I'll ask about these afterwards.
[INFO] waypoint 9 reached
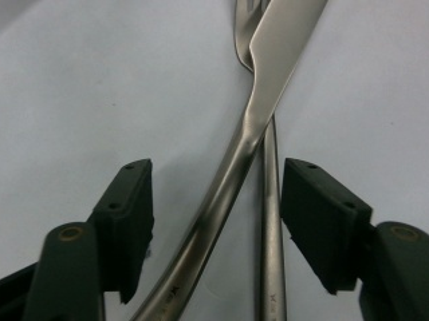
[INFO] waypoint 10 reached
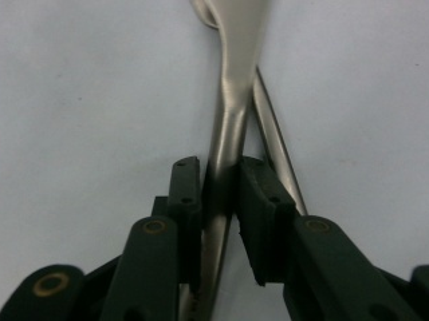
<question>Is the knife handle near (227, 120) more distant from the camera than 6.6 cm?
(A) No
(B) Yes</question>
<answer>(B) Yes</answer>
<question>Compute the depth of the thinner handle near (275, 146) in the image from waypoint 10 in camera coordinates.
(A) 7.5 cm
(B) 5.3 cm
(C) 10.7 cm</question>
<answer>(C) 10.7 cm</answer>
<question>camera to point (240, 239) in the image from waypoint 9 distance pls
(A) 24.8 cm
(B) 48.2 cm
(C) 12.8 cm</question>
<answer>(C) 12.8 cm</answer>
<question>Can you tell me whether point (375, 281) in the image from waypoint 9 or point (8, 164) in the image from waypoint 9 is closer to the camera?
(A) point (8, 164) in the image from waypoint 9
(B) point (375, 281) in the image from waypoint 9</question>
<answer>(B) point (375, 281) in the image from waypoint 9</answer>
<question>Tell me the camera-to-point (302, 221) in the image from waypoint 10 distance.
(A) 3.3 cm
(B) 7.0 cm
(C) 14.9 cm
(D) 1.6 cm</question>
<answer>(B) 7.0 cm</answer>
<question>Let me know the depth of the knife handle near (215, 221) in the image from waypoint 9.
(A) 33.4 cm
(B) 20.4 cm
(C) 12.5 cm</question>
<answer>(C) 12.5 cm</answer>
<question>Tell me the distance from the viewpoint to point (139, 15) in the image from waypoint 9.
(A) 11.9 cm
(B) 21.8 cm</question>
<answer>(A) 11.9 cm</answer>
